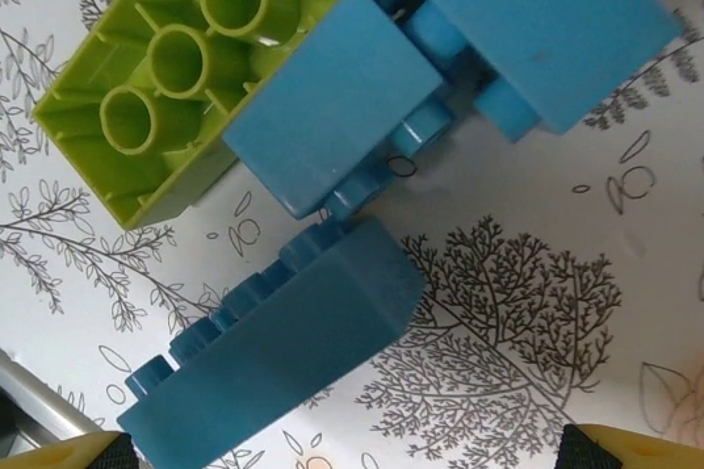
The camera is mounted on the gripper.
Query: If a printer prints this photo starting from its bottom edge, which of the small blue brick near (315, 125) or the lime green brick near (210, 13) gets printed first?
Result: the small blue brick
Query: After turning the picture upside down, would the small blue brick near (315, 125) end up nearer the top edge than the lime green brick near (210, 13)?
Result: yes
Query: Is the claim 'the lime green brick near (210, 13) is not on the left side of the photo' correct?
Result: no
